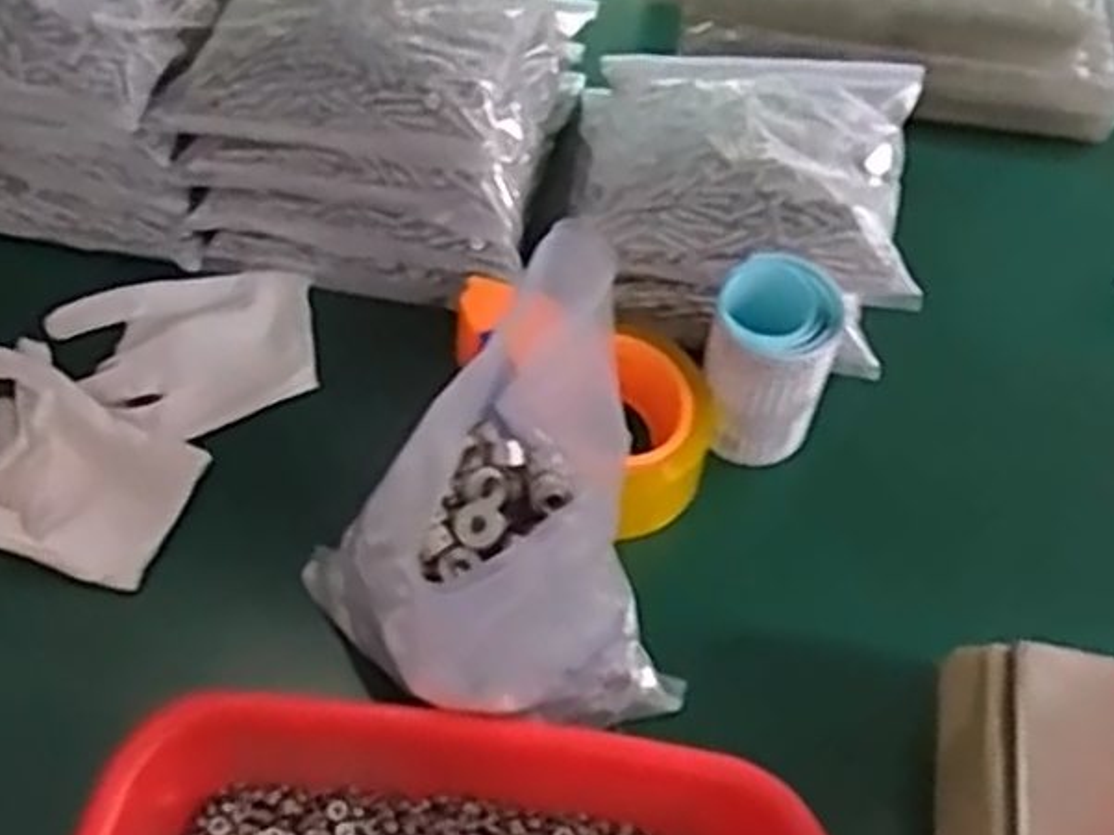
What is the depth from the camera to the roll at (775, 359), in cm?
62.8
